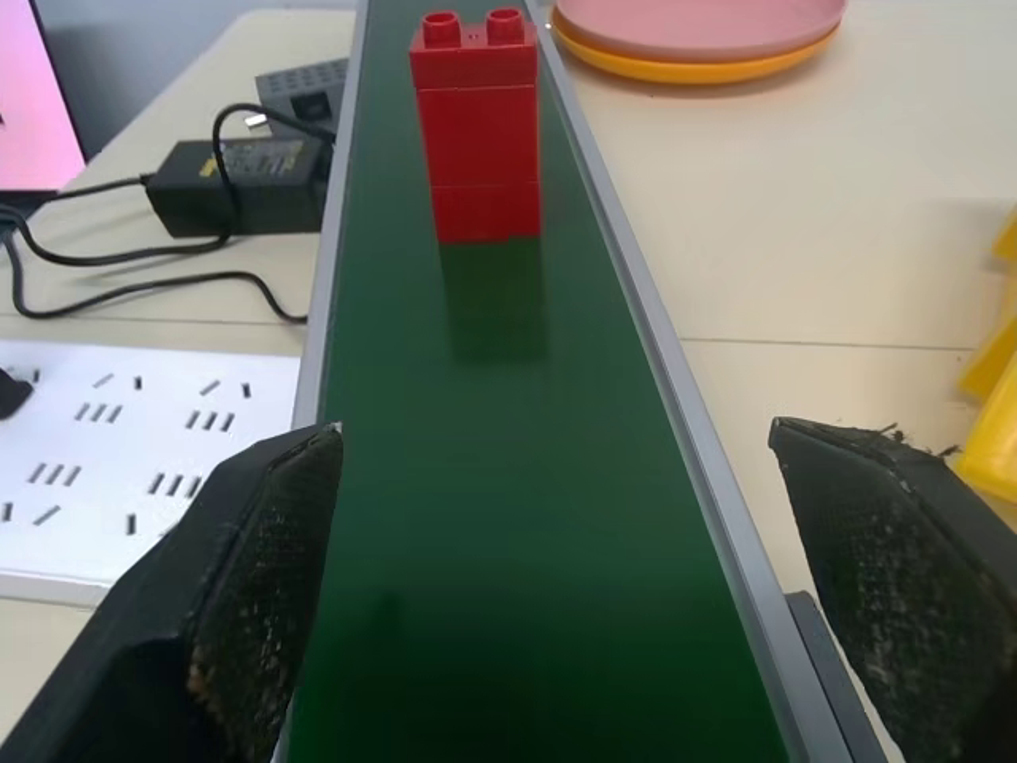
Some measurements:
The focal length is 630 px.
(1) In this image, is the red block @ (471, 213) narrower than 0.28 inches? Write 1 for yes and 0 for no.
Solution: 0
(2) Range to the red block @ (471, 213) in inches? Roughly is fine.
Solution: 8
